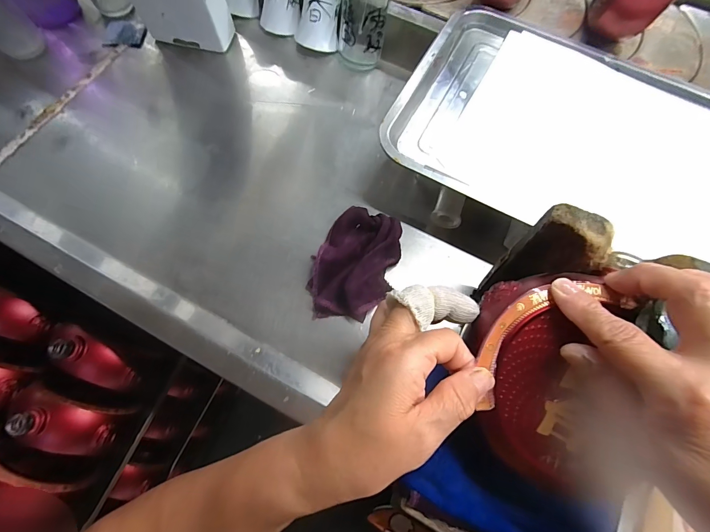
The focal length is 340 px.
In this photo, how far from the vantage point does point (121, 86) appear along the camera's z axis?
0.474 metres

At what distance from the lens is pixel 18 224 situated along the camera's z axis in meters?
0.363

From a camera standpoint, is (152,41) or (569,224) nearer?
(569,224)

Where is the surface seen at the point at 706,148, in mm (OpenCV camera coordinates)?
(394, -131, 378)

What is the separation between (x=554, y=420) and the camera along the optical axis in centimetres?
20.9

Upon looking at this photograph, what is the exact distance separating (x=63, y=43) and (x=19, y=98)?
101 millimetres

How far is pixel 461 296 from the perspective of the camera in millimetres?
233

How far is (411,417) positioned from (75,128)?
53.0 centimetres

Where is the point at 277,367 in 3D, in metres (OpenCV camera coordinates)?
(-0.073, 0.096, 0.316)

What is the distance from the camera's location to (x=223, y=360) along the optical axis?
0.312 metres

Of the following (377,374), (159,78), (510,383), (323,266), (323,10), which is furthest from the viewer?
(159,78)

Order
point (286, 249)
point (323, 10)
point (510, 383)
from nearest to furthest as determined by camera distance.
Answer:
point (510, 383) < point (286, 249) < point (323, 10)

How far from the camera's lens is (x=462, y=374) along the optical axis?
19.8cm

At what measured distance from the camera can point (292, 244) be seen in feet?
1.204

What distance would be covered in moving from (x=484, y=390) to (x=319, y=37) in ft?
1.526

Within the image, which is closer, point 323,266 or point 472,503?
point 472,503

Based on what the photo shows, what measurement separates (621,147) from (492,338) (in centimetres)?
32.8

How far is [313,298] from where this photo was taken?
339 mm

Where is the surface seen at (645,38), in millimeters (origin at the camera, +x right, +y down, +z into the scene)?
(385, -302, 447)

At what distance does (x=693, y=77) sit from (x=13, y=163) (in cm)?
83.8

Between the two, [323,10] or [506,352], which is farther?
[323,10]

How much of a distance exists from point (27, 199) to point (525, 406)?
54.1 cm

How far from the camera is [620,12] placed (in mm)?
387
